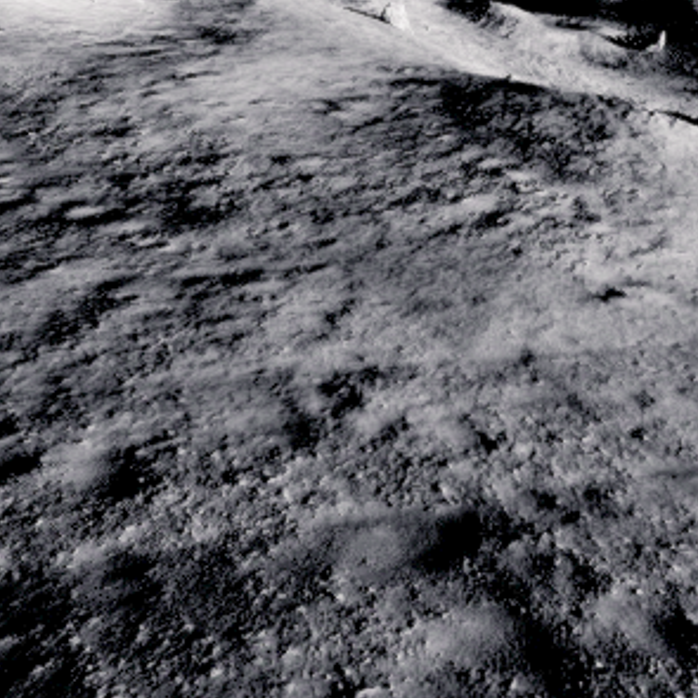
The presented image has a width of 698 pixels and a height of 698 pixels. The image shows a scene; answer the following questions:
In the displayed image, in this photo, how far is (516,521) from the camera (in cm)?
700

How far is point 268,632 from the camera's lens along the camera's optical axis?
15.8ft

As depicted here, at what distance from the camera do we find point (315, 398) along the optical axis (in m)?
9.39

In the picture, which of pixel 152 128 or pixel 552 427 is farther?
pixel 152 128

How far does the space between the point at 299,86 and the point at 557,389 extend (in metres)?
25.0

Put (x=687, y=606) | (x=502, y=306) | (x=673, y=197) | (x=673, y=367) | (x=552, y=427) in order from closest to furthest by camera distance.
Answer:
1. (x=687, y=606)
2. (x=552, y=427)
3. (x=673, y=367)
4. (x=502, y=306)
5. (x=673, y=197)

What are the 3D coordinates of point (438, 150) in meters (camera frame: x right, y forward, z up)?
(2.93, 25.68, 6.32)

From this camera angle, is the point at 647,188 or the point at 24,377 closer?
the point at 24,377

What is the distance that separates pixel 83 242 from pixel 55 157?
706cm

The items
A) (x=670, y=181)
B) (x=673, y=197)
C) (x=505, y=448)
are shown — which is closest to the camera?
(x=505, y=448)

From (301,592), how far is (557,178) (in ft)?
68.7

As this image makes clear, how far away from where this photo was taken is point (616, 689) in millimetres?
4637

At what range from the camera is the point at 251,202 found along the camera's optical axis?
63.8ft

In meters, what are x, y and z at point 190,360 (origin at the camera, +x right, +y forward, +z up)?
(-2.11, 10.12, -0.20)

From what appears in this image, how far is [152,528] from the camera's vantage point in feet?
20.4

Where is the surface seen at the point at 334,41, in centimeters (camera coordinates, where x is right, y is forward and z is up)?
(-83, 4676, 1761)

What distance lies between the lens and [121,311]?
38.2ft

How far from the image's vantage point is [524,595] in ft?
18.7

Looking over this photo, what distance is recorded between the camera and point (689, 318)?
49.1 feet

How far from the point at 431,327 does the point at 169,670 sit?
894 centimetres

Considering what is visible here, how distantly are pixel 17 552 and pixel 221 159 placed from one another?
724 inches

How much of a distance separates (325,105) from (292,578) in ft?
88.5

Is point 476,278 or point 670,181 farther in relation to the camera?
point 670,181
